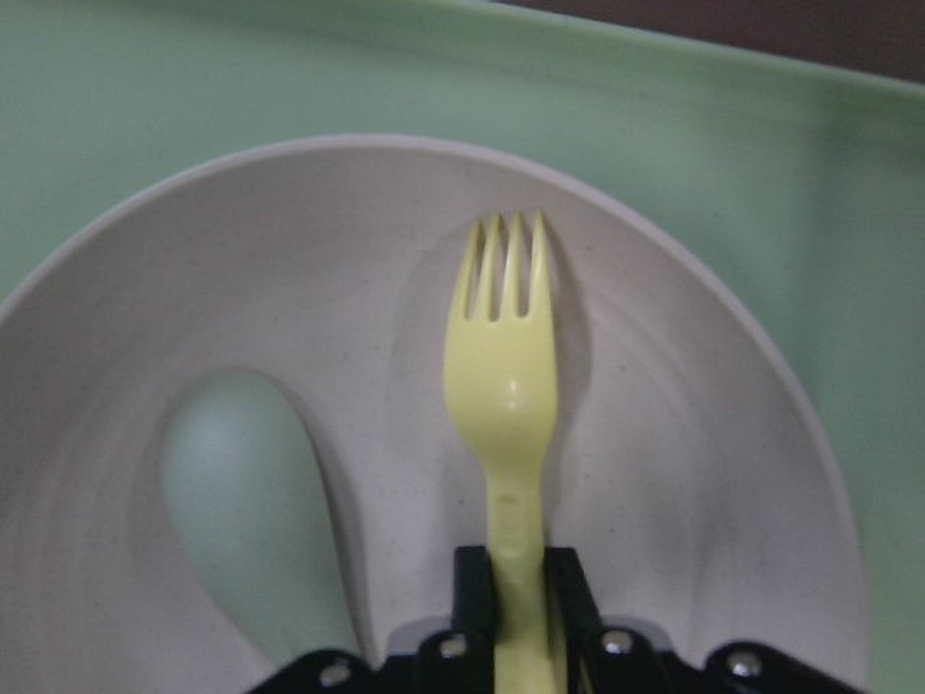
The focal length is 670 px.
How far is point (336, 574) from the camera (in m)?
0.17
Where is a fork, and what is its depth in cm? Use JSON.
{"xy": [499, 353], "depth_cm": 15.0}
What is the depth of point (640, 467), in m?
0.16
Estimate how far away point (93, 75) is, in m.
0.17
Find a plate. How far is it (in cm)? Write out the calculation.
Position in the image: (294, 260)
Endpoints: (426, 139), (433, 613)
Span in the image = √((433 - 426)² + (613 - 139)²) = 474 px
Actual span ≈ 11.2 cm
Depth = focal length · actual span / span in the image = 670 · 11.2 / 474 = 15.8 cm
